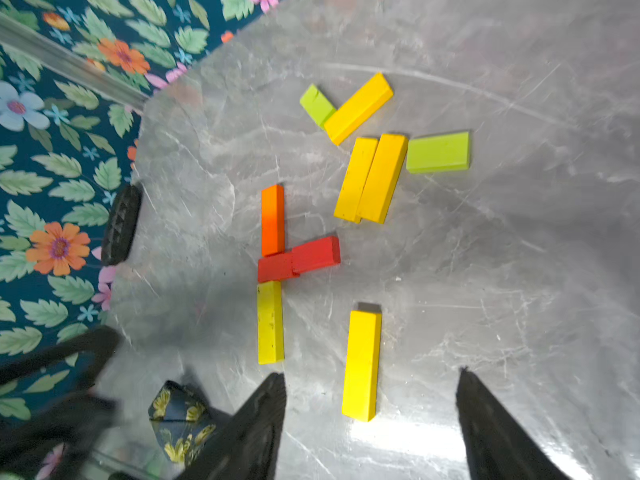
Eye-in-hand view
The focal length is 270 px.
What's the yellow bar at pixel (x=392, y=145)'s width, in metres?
0.032 m
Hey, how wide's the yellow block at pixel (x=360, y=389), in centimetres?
3.2 cm
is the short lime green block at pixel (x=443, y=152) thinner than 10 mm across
No
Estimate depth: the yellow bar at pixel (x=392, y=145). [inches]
11.3 in
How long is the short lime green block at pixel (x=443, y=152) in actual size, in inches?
2.3 in
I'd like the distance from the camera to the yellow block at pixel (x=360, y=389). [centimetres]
25.9 cm
